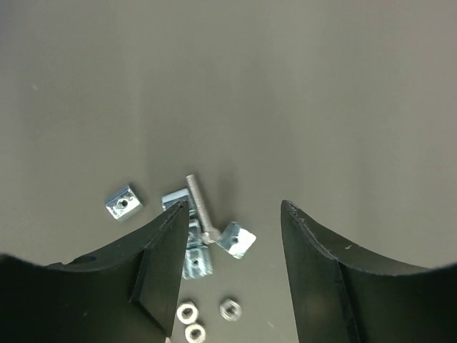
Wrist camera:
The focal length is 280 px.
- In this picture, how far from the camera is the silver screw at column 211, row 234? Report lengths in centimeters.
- The camera is 19.6 centimeters from the silver screw at column 211, row 234.
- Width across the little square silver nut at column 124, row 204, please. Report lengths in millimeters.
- It measures about 20 millimeters.
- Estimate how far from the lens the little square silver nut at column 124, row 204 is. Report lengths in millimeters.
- Around 190 millimeters.
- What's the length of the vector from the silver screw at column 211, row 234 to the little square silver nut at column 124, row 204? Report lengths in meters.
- Around 0.063 meters.
